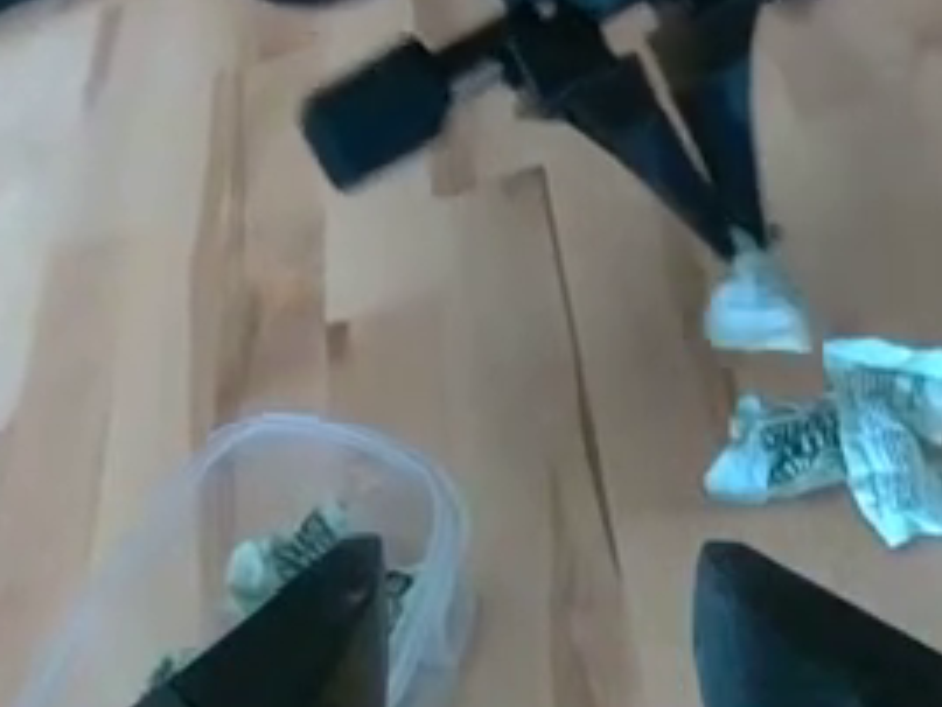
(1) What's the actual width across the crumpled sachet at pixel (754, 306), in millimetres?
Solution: 26 millimetres
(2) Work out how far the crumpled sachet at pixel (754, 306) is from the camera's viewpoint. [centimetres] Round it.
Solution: 32 centimetres
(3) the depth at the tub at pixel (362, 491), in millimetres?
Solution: 355 millimetres
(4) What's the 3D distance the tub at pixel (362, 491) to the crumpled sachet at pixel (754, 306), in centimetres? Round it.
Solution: 13 centimetres
